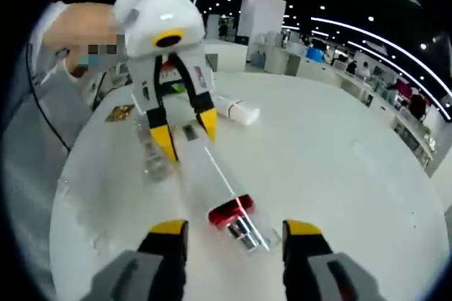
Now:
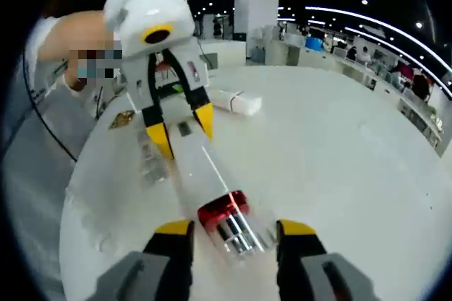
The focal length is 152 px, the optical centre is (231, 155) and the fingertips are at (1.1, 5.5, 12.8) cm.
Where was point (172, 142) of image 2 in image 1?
[177, 145]
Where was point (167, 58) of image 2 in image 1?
[172, 60]
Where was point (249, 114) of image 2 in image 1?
[246, 124]
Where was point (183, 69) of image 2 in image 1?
[189, 73]
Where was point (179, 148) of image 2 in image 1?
[185, 152]
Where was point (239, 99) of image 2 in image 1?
[238, 107]
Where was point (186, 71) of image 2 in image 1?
[193, 75]
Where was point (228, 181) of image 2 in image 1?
[234, 185]
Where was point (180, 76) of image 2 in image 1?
[185, 79]
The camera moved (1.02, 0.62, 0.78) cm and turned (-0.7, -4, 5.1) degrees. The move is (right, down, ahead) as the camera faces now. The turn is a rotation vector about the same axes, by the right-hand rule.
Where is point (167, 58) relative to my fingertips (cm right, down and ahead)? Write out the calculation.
In image 1: (172, 60)
Lens distortion: too large to triangulate
Estimated depth ≈ 13.4 cm
Right of the camera ≈ -7.1 cm
Down from the camera ≈ -10.9 cm
From the fingertips = (right, down, depth) − fingertips = (-7.1, -10.9, 13.4) − (1.1, 5.5, 12.8) = (-8.2, -16.4, 0.6) cm
Between the fingers? no
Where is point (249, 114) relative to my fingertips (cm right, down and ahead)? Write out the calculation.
In image 1: (246, 124)
Lens distortion: small
Without the rotation = (246, 124) rotated by (0.7, 4, -5.1) degrees = (254, 120)
Disparity in y = 120 − 114 = 6 px, too small to triangulate
Estimated depth ≈ 23.4 cm
Right of the camera ≈ 2.9 cm
Down from the camera ≈ -6.6 cm
From the fingertips = (right, down, depth) − fingertips = (2.9, -6.6, 23.4) − (1.1, 5.5, 12.8) = (1.8, -12.1, 10.6) cm
Between the fingers? no
